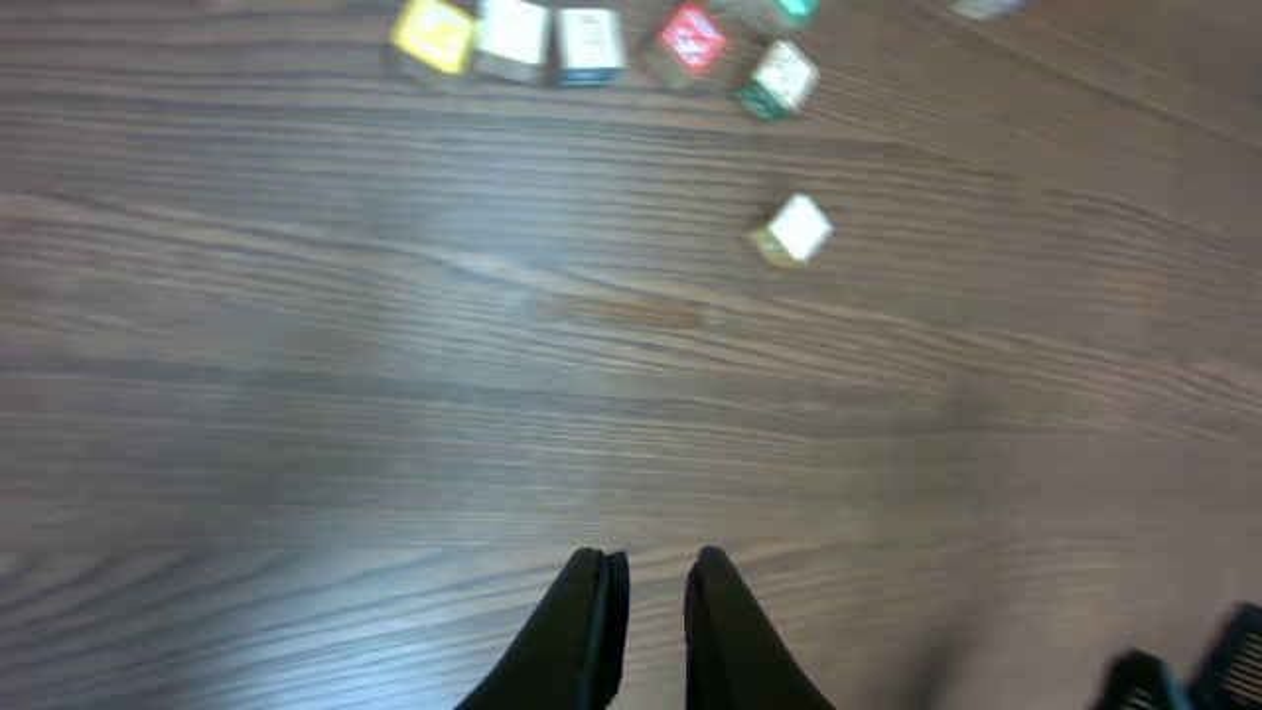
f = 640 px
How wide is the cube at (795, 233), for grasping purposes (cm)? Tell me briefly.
Roughly 4.2 cm.
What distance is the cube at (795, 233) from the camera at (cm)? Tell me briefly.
Approximately 38.7 cm.
